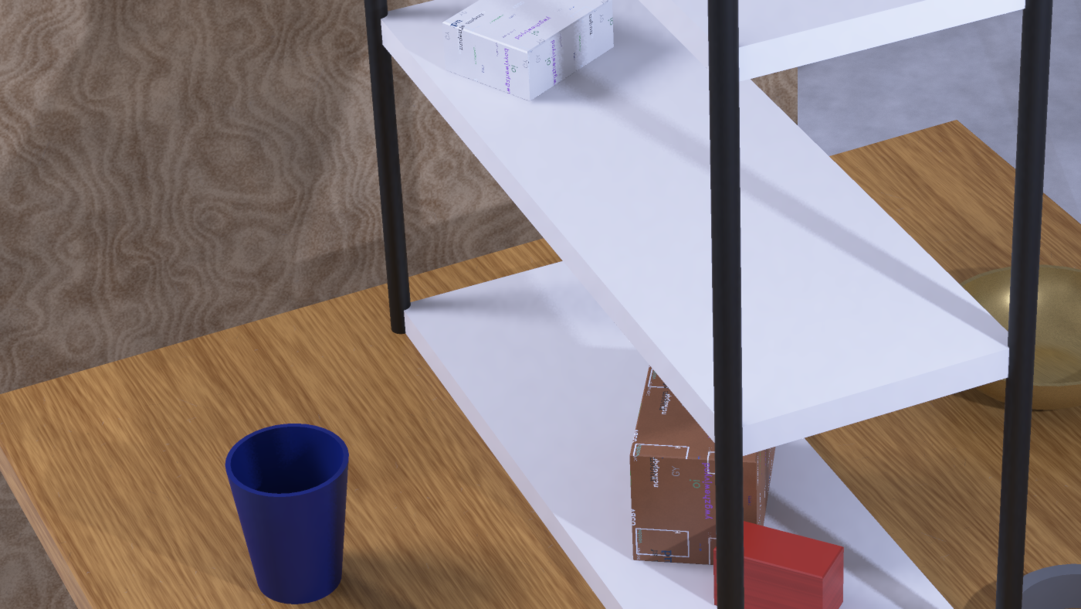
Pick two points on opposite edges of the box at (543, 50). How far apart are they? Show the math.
Real size ≈ 9.5 cm
Edges: (444, 50), (607, 50)
Size in pixels = 607 − 444 = 163 px
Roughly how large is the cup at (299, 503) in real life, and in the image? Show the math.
Real size ≈ 10.0 cm
Edges: (277, 425), (325, 596)
Size in pixels = √((325 − 277)² + (596 − 425)²) = 178 px
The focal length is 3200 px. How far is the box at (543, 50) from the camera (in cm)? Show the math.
Depth = focal length × real size ÷ size in pixels = 3200 × 9.5 ÷ 163 = 186.5 cm
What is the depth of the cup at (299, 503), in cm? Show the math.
Depth = focal length × real size ÷ size in pixels = 3200 × 10.0 ÷ 178 = 179.8 cm
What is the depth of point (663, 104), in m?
1.808
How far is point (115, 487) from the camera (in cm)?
190.9
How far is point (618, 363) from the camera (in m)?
1.963
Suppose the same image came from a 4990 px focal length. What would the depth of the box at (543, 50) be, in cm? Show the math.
Depth = focal length × real size ÷ size in pixels = 4990 × 9.5 ÷ 163 = 290.8 cm
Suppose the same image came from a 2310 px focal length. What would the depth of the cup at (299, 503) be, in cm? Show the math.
Depth = focal length × real size ÷ size in pixels = 2310 × 10.0 ÷ 178 = 129.8 cm
